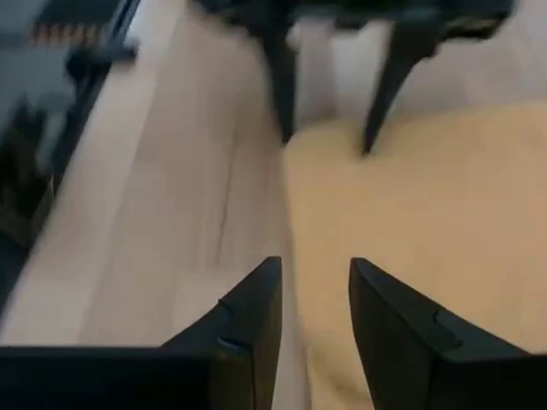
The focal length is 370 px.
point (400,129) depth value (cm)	24.8
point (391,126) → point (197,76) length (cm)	15.5
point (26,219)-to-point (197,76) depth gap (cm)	8.6
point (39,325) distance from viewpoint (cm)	19.6
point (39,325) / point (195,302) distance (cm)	8.4
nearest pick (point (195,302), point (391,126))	point (195,302)
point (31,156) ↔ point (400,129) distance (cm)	22.8
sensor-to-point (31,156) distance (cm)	21.3
